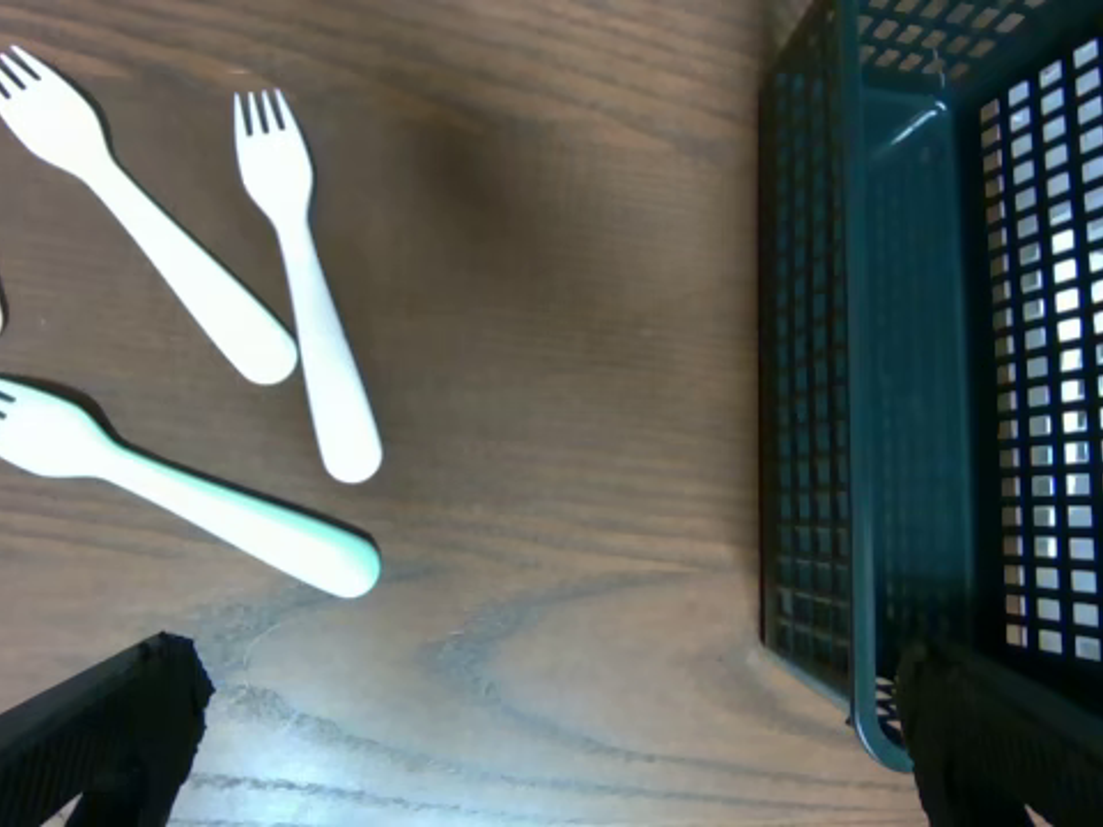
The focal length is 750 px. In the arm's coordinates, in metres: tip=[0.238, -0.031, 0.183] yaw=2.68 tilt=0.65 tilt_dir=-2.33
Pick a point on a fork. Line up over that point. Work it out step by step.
Fork: at (24, 423)
Spot straight below the gripper: (428, 583)
Error right in the image ≈ -0.139 m
Error up in the image ≈ 0.054 m
Image right, in the arm's axes = (cos(yaw), sin(yaw)) = (cos(2.68), sin(2.68)) = (-0.895, 0.445)
Image up, in the arm's axes = (-sin(yaw), cos(yaw)) = (-0.445, -0.895)
Move = error right * image right + error up * image up = -0.139 * (-0.895, 0.445) + 0.054 * (-0.445, -0.895) = (0.100, -0.110) m
New position = tip + move = (0.238, -0.031) + (0.100, -0.110) = (0.338, -0.141) m
Length of the move = sqrt(0.100^2 + (-0.110)^2) = 0.149 m
Lined up to begin with (within 0.02 m)? 0.149 >= 0.02, so no
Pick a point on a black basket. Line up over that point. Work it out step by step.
Black basket: at (975, 515)
Spot straight below the gripper: (428, 583)
Error right in the image ≈ 0.236 m
Error up in the image ≈ 0.029 m
Image right, in the arm's axes = (cos(yaw), sin(yaw)) = (cos(2.68), sin(2.68)) = (-0.895, 0.445)
Image up, in the arm's axes = (-sin(yaw), cos(yaw)) = (-0.445, -0.895)
Move = error right * image right + error up * image up = 0.236 * (-0.895, 0.445) + 0.029 * (-0.445, -0.895) = (-0.224, 0.079) m
New position = tip + move = (0.238, -0.031) + (-0.224, 0.079) = (0.014, 0.048) m
Length of the move = sqrt((-0.224)^2 + 0.079^2) = 0.238 m
Lined up to begin with (within 0.02 m)? 0.238 >= 0.02, so no
